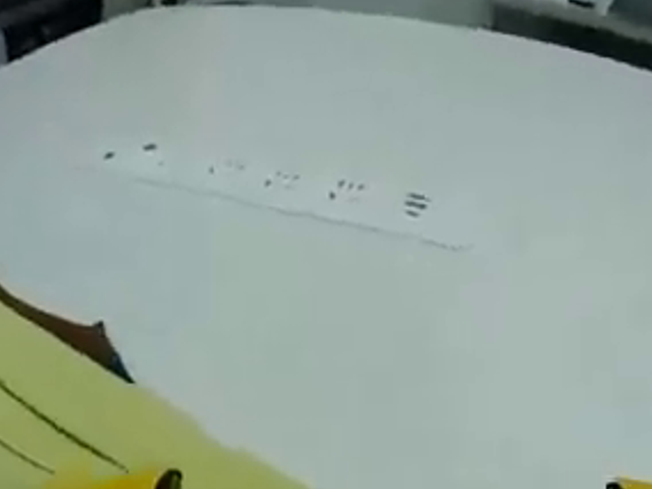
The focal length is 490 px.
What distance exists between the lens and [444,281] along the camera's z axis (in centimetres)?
22.7

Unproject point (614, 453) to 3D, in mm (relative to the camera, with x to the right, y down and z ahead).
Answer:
(107, 79, 147)

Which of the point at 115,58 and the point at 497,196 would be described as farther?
the point at 115,58

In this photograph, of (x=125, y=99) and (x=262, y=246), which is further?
(x=125, y=99)

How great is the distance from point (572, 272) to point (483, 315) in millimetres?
66

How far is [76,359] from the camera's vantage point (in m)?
0.17

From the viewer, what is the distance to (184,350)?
19.4cm

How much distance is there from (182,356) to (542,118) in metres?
0.37

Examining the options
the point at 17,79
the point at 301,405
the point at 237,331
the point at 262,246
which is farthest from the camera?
the point at 17,79

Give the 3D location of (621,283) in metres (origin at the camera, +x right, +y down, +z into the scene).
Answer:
(0.157, 0.020, 0.224)

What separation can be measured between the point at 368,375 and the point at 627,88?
0.57 meters

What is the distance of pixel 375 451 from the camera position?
15.7 cm

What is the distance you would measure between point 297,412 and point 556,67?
0.58m

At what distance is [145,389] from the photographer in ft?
0.58

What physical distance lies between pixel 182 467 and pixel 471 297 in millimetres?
147

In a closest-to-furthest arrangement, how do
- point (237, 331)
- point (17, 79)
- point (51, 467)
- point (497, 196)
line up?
1. point (51, 467)
2. point (237, 331)
3. point (497, 196)
4. point (17, 79)

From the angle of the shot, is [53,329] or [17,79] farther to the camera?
[17,79]

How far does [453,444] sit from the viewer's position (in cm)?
15.8

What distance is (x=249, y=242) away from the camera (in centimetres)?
25.2

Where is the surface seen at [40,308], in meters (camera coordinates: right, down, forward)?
(-0.143, 0.030, 0.211)

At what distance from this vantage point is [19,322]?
0.18 m

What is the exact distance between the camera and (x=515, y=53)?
598 millimetres

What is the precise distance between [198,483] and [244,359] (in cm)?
6.4
